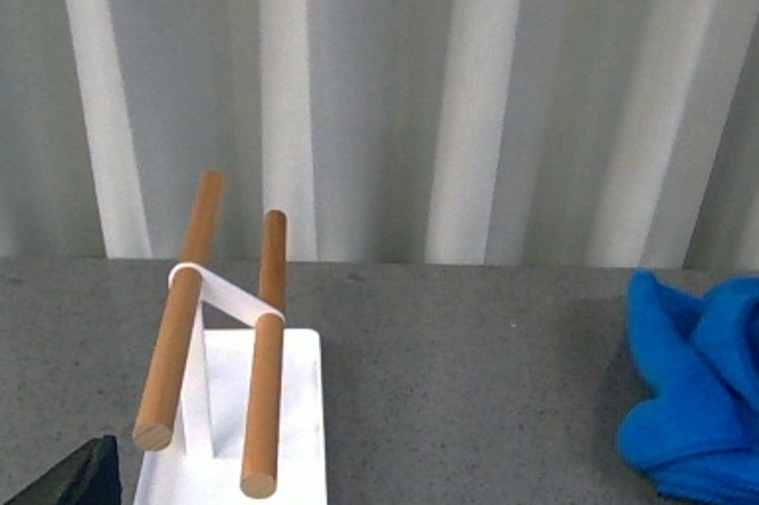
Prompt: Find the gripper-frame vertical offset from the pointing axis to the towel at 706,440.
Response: down 21.1 cm

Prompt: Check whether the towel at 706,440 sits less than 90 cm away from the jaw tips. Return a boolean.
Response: true

